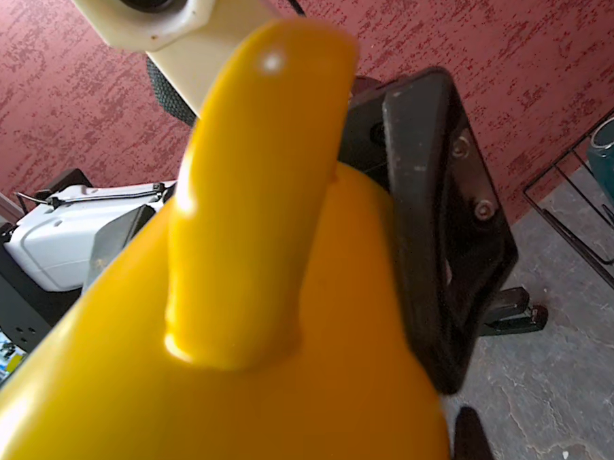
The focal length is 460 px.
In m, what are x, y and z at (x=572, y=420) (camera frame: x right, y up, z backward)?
(0.253, -0.172, -0.407)

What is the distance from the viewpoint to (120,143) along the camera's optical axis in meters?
0.74

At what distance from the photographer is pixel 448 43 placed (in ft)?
2.05

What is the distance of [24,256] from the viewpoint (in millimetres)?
387

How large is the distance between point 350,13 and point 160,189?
40.4 cm

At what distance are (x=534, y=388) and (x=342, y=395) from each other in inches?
18.90

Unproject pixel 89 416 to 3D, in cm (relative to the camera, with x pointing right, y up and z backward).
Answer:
(-2.2, -1.9, -6.1)

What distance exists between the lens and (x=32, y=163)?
76.4cm

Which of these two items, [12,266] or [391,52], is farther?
[391,52]

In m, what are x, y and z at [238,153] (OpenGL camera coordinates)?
(-0.008, 0.009, -0.061)

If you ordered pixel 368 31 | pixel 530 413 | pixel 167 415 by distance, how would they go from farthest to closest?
1. pixel 368 31
2. pixel 530 413
3. pixel 167 415

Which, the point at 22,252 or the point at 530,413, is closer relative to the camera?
the point at 22,252

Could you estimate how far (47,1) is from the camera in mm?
667

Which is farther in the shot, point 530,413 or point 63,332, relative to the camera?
point 530,413

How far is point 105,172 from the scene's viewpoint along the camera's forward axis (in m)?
0.76

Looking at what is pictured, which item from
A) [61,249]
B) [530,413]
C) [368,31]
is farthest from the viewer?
[368,31]

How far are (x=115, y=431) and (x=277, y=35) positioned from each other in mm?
48

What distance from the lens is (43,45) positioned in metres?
0.69

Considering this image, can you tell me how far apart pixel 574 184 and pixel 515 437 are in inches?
13.77

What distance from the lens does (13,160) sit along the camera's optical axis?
2.510ft

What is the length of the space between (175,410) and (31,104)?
2.537ft

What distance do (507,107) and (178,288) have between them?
2.286 feet

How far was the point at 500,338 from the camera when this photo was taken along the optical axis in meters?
0.55
